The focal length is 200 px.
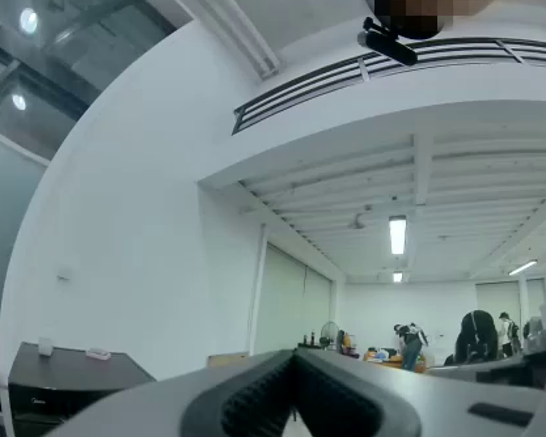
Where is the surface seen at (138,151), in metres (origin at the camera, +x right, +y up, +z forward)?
(-1.018, 0.540, 1.368)

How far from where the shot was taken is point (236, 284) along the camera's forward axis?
78.08 inches

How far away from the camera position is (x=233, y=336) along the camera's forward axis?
178.5 cm

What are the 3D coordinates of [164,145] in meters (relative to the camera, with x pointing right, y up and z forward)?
(-0.904, 0.628, 1.564)

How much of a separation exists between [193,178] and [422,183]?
198.0 centimetres

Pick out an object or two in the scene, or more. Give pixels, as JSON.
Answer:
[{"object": "dark machine", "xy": [67, 377]}]

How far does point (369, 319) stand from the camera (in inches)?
169.43

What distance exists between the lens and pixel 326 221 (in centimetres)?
263.7

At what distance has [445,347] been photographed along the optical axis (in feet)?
10.085

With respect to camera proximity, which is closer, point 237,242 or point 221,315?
point 221,315

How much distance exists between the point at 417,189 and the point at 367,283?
13.355 ft

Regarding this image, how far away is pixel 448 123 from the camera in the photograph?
0.880 metres

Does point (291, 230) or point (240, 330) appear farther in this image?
point (291, 230)

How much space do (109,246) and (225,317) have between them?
120.9 cm

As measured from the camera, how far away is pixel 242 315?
196.0 cm

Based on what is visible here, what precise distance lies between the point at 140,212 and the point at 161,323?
0.835 m

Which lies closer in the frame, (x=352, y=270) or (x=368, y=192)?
(x=368, y=192)

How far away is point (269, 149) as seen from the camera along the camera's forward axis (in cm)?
138.0
